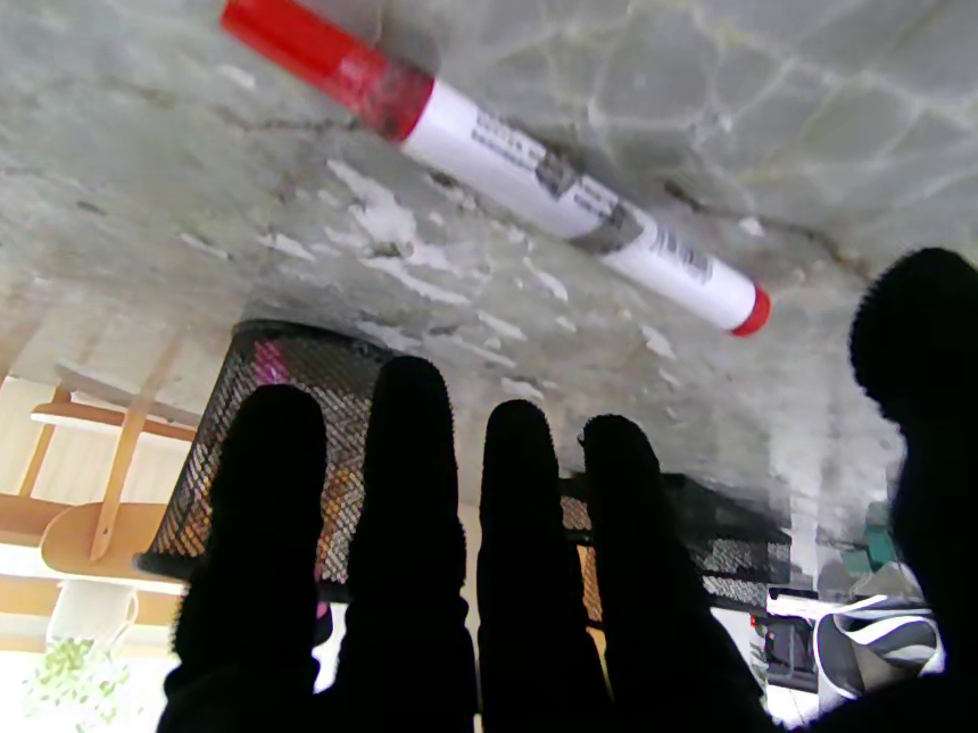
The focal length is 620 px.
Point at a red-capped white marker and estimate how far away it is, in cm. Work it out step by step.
Pixel: (408, 106)
Endpoints: (477, 190), (515, 129)
Size in pixels = √((515 - 477)² + (190 - 129)²) = 72 px
Actual size ≈ 1.3 cm
Depth = focal length · actual size / size in pixels = 620 · 1.3 / 72 = 11.2 cm
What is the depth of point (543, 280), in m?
0.180
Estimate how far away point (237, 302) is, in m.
0.238
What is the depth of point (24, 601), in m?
0.399
